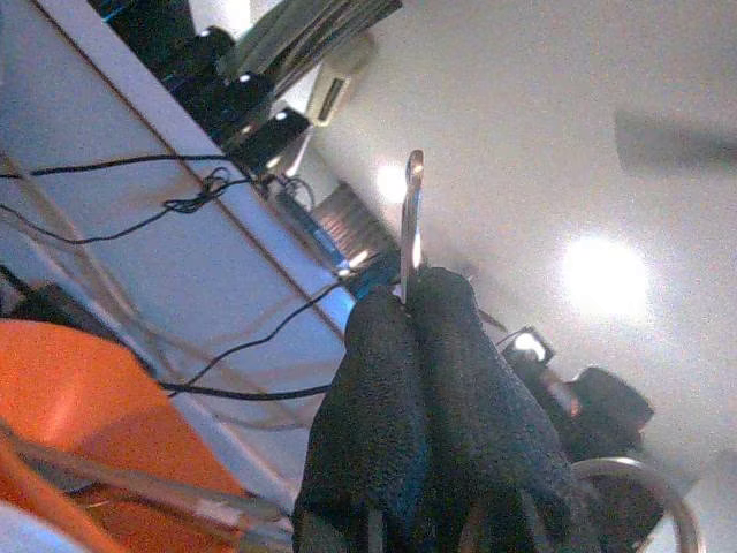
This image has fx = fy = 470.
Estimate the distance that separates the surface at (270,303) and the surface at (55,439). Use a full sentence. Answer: The surface at (270,303) and the surface at (55,439) sit about 25.0 cm from each other.
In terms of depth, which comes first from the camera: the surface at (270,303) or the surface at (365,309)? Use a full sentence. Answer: Of the surface at (270,303) and the surface at (365,309), the lower depth value goes to the surface at (365,309).
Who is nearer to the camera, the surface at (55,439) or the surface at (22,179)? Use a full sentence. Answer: Of the surface at (55,439) and the surface at (22,179), the camera is closer to the surface at (55,439).
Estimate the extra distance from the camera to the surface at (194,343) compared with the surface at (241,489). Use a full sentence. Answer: Taking the surface at (241,489) as the reference, the surface at (194,343) is farther away by 14.5 cm.
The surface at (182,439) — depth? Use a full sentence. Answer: Seen from the camera, the surface at (182,439) lies at a depth of 36.2 cm.
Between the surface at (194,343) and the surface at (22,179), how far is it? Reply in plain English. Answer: Straight-line distance, the surface at (22,179) to the surface at (194,343): 23.4 cm.
